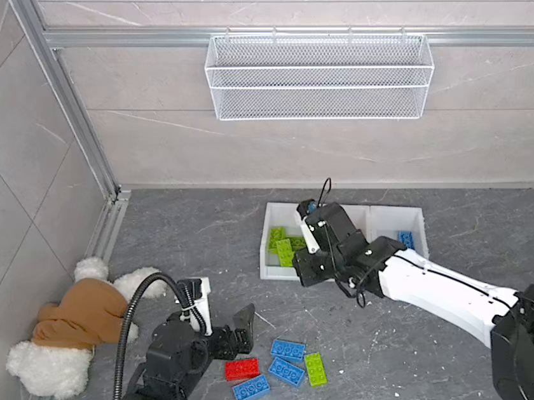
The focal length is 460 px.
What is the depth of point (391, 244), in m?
0.681
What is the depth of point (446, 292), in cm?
57.8
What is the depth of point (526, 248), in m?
1.116
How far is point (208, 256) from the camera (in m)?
1.095
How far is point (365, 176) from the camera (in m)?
1.244
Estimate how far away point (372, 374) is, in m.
0.911
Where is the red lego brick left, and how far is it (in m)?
(235, 369), 0.893 m
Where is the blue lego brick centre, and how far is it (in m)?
(282, 370), 0.892 m
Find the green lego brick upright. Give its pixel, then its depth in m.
(316, 371), 0.904 m
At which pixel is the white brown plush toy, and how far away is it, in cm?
(84, 321), 88.7 cm
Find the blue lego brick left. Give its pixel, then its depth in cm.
(245, 393), 87.2 cm
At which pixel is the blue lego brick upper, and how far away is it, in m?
(295, 352), 0.918 m
